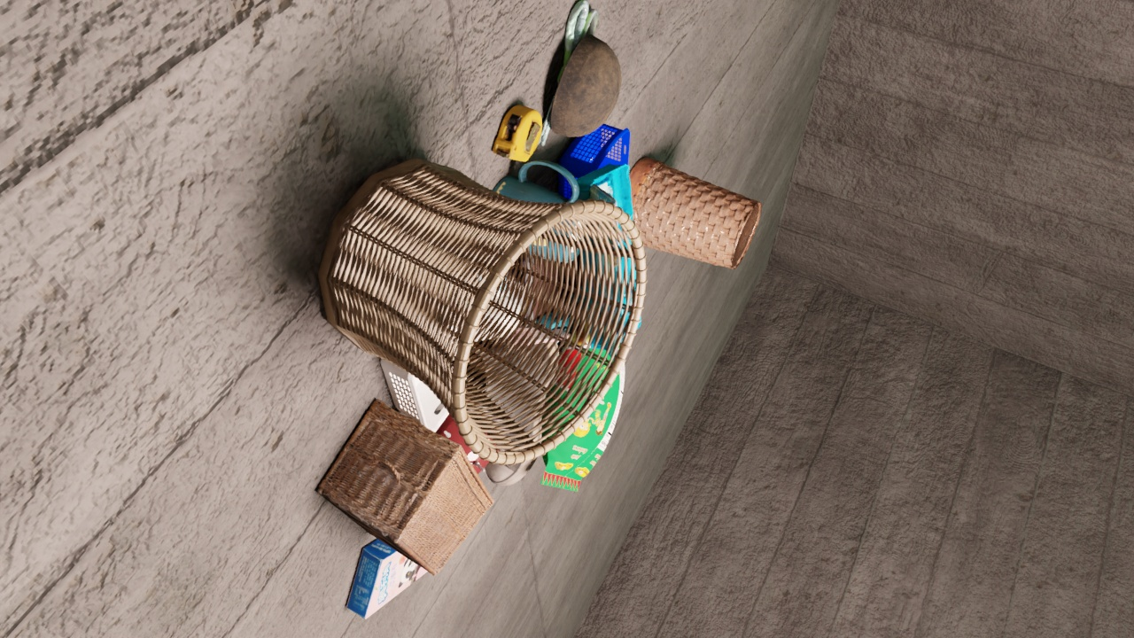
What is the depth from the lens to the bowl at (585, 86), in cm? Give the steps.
Edges: (601, 39), (568, 137)
True size across the line of sight ~ 12.3 cm
Size in pixels = sqrt((601 - 568)**2 + (137 - 39)**2) = 103 px
Focal length ~ 810 px
Depth = focal length * true size / size in pixels = 810 * 12.3 / 103 = 96.7 cm
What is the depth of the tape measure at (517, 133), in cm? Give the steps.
Edges: (531, 108), (510, 160)
True size across the line of sight ~ 6.2 cm
Size in pixels = sqrt((531 - 510)**2 + (160 - 108)**2) = 56 px
Depth = focal length * true size / size in pixels = 810 * 6.2 / 56 = 89.7 cm
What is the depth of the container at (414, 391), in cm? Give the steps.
Edges: (380, 363), (448, 415)
True size across the line of sight ~ 9.3 cm
Size in pixels = sqrt((448 - 380)**2 + (415 - 363)**2) = 86 px
Depth = focal length * true size / size in pixels = 810 * 9.3 / 86 = 87.6 cm
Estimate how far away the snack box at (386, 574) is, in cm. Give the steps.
Edges: (400, 552), (358, 615)
True size across the line of sight ~ 9.6 cm
Size in pixels = sqrt((400 - 358)**2 + (615 - 552)**2) = 76 px
Depth = focal length * true size / size in pixels = 810 * 9.6 / 76 = 102.3 cm
